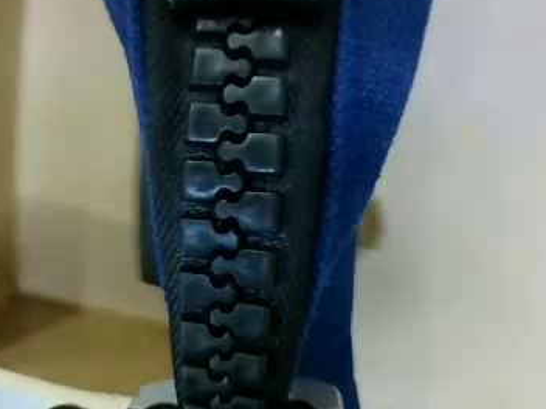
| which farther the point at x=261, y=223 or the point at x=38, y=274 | the point at x=38, y=274 |
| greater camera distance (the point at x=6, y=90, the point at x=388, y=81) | the point at x=6, y=90 |
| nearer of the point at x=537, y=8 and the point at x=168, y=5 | the point at x=168, y=5 |
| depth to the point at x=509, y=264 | 31.9 cm |
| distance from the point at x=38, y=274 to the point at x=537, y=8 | 32.8 cm |
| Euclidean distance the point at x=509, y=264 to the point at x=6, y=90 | 30.1 cm |
